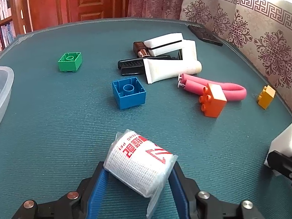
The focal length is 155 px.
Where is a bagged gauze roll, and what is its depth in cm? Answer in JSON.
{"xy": [139, 164], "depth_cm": 9.6}
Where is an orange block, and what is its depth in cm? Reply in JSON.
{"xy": [213, 102], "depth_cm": 16.7}
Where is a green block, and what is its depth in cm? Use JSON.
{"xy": [70, 62], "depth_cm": 21.1}
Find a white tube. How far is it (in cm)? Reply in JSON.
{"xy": [171, 69], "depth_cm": 22.0}
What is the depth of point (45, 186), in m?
0.12
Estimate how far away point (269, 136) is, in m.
0.17
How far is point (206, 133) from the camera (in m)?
0.17
